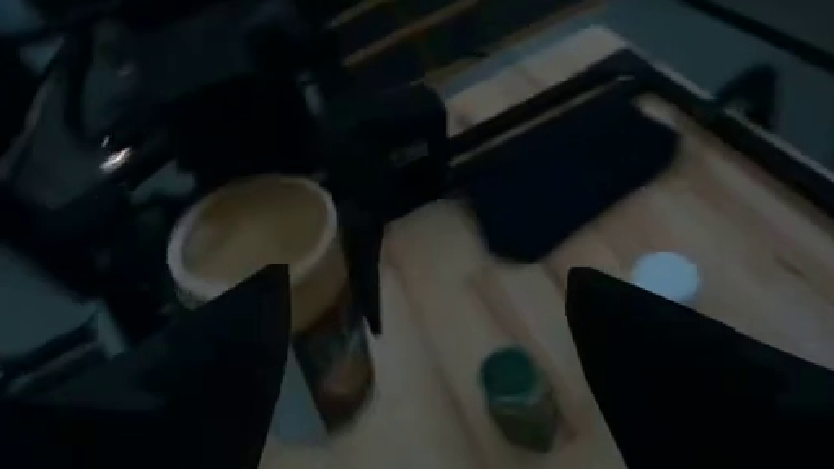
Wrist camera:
How broad is the green-lidded spice jar at column 517, row 388?
Answer: approximately 49 mm
From the camera, how far is the green-lidded spice jar at column 517, row 388?
Answer: approximately 380 mm
